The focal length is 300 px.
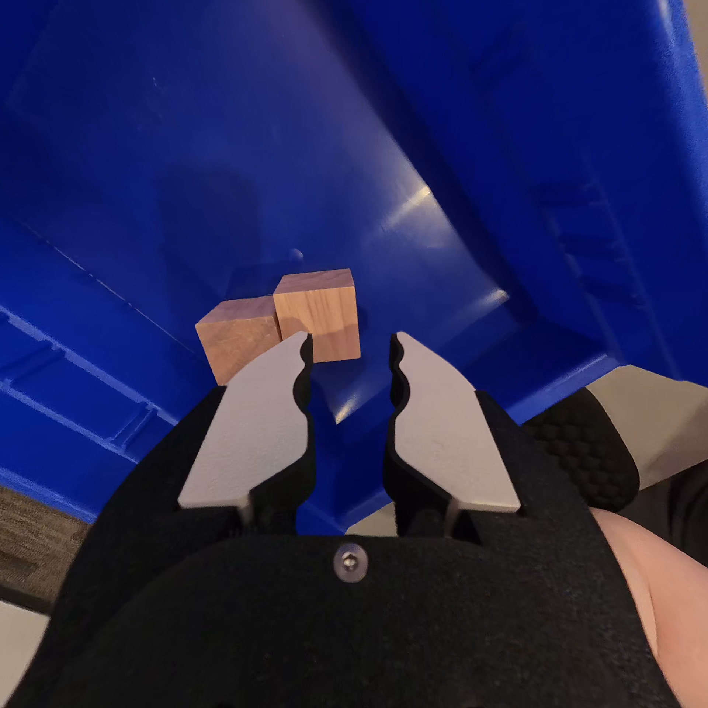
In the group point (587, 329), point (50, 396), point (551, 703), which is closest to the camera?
point (551, 703)

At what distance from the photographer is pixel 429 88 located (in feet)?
0.402

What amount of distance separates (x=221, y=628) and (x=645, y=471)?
1.201ft

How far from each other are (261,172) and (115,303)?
0.110 meters

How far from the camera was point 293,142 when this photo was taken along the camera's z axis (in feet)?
0.475

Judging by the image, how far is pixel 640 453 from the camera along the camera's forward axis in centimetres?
25.6

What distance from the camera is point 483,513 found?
0.201 feet

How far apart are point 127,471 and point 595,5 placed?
0.204 meters

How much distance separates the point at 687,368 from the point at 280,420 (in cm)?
15.6

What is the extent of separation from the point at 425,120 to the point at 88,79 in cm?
15.1

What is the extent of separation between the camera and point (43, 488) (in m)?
0.105

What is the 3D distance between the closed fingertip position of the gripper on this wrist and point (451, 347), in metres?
0.087

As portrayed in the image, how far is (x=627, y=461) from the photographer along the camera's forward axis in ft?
0.777

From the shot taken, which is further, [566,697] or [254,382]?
[254,382]

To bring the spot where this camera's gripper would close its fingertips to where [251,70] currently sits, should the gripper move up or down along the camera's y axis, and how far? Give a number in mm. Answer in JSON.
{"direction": "up", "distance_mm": 118}

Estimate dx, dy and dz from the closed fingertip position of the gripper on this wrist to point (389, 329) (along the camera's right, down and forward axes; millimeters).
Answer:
(24, -8, 48)

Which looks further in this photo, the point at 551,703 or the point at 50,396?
the point at 50,396

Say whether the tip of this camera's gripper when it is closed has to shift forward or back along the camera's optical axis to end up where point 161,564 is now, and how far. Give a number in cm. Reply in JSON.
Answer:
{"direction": "back", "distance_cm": 9.3}

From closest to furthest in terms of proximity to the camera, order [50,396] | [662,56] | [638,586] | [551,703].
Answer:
1. [551,703]
2. [662,56]
3. [50,396]
4. [638,586]

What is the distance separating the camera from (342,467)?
22.8 cm

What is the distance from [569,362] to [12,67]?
29.0cm

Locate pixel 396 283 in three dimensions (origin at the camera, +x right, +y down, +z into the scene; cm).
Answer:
(2.5, -4.2, 17.9)

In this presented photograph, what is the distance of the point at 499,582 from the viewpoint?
0.047 m

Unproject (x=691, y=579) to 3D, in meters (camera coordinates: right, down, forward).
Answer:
(0.238, 0.159, 0.210)

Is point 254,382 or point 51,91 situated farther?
point 51,91

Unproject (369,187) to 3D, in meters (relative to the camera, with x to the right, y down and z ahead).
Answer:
(0.008, -0.087, 0.155)

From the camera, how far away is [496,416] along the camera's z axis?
0.278 ft
